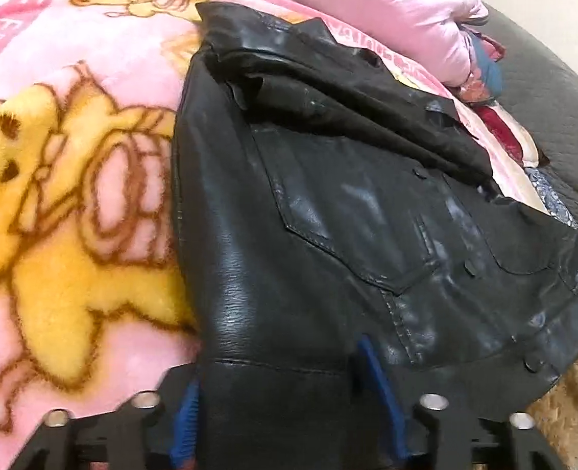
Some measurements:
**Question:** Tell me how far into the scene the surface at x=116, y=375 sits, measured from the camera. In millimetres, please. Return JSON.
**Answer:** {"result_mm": 96}

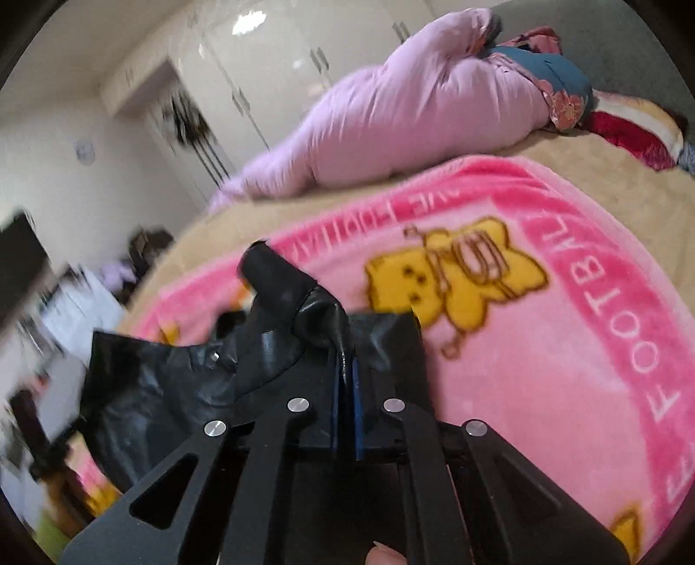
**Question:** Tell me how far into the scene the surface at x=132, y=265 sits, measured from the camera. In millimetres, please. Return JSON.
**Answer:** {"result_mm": 1550}

